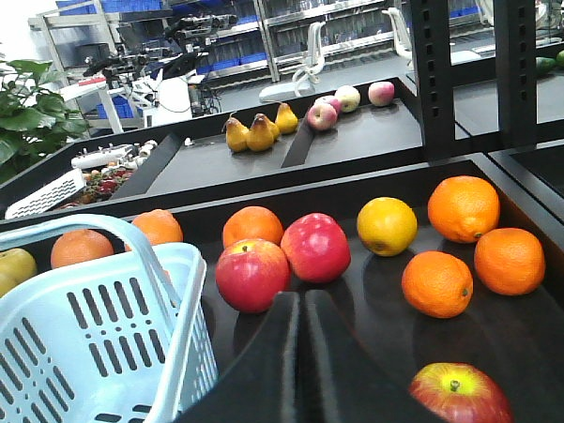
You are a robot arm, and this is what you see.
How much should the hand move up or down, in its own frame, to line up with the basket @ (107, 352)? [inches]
down 9.8 in
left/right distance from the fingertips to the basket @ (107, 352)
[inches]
left 8.1 in
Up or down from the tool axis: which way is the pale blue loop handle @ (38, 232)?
down
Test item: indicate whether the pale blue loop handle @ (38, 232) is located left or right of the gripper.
left
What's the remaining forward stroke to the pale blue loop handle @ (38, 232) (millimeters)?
191 mm
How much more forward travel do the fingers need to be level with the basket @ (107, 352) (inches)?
12.3 in
